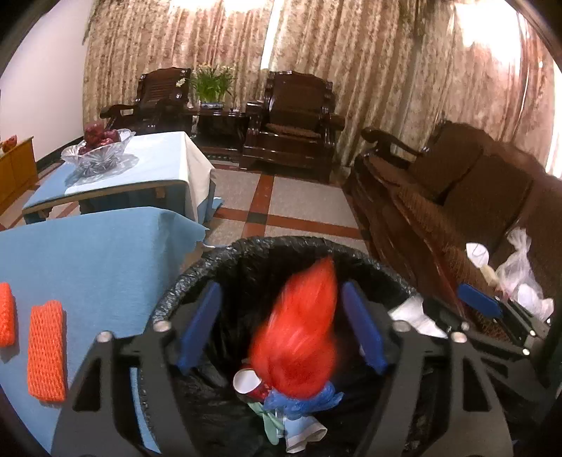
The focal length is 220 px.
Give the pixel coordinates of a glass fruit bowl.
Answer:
(100, 151)

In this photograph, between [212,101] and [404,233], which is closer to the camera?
[404,233]

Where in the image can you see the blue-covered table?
(87, 253)

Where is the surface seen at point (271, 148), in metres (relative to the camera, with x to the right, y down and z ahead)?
(-0.093, -0.699, 1.739)

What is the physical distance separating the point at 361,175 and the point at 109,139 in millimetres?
1512

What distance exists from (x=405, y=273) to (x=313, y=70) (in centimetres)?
229.2

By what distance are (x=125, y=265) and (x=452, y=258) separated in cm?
92.0

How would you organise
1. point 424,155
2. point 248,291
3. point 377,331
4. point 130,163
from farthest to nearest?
point 424,155 → point 130,163 → point 248,291 → point 377,331

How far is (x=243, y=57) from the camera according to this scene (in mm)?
1828

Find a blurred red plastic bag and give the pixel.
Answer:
[299,333]

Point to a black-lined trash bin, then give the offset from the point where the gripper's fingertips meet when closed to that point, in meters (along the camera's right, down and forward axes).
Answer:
(224, 260), offset (-0.067, -0.001, 0.115)

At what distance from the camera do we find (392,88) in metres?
1.942

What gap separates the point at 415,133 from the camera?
199.0cm

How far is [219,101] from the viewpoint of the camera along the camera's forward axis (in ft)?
5.808

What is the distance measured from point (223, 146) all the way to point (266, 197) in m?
0.870

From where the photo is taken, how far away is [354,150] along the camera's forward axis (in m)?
2.434

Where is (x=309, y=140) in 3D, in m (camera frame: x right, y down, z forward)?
(0.232, -0.757, 1.695)

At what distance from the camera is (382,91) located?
6.518ft

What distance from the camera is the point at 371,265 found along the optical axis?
11.08 inches

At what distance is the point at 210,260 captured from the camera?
0.783 ft

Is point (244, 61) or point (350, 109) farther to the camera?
point (350, 109)
